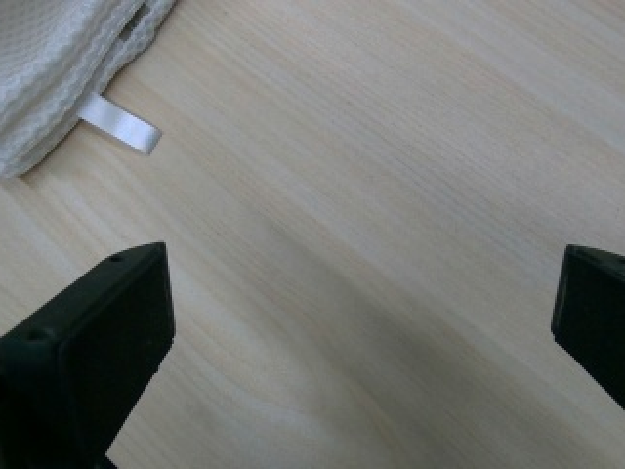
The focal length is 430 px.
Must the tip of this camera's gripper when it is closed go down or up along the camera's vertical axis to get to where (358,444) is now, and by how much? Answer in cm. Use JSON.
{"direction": "down", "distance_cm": 6.3}

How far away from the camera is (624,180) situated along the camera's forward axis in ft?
0.450

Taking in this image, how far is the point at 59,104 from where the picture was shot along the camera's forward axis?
0.157m

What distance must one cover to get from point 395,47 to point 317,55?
0.029m

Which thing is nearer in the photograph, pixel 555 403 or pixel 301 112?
pixel 555 403

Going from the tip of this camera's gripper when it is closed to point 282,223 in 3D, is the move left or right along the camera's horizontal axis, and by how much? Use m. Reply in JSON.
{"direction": "left", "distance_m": 0.023}

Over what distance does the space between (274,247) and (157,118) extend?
69 mm

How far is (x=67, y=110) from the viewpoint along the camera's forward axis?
0.166 meters

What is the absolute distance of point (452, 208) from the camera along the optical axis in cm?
14.5

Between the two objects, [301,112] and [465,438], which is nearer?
[465,438]

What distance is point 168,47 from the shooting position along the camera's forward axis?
0.169 m

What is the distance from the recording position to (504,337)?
0.449 ft

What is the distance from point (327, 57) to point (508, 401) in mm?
135

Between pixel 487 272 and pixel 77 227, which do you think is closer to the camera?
pixel 487 272

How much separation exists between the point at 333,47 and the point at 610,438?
161 millimetres

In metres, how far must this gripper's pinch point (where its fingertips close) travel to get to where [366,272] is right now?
0.035

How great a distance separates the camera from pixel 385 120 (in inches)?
5.98

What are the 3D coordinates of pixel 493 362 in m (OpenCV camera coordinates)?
(0.059, 0.042, 0.136)

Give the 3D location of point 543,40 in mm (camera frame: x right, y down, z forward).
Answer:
(82, -69, 147)

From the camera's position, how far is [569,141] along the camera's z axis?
0.141 metres

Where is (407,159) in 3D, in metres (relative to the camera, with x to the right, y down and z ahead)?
(0.034, -0.027, 0.149)

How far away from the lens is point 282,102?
0.521ft

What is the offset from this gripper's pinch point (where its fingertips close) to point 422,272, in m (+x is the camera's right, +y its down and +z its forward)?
(0.025, 0.007, 0.031)

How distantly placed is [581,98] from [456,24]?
5.1cm

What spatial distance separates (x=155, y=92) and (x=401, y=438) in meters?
0.155
